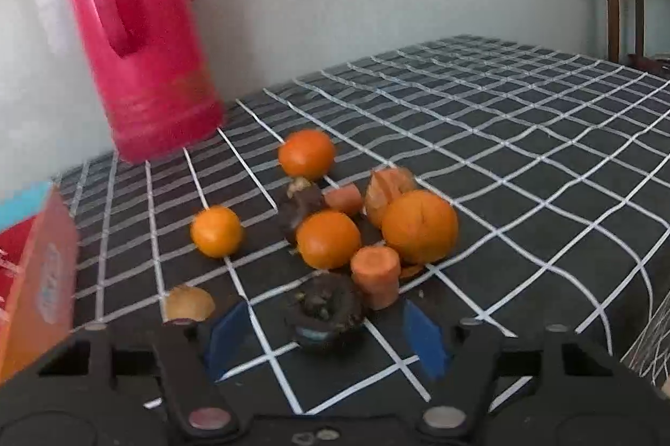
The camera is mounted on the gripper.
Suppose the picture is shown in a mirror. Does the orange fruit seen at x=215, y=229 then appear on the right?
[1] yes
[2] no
[1] yes

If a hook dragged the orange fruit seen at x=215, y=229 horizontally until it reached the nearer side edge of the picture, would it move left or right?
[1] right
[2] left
[2] left

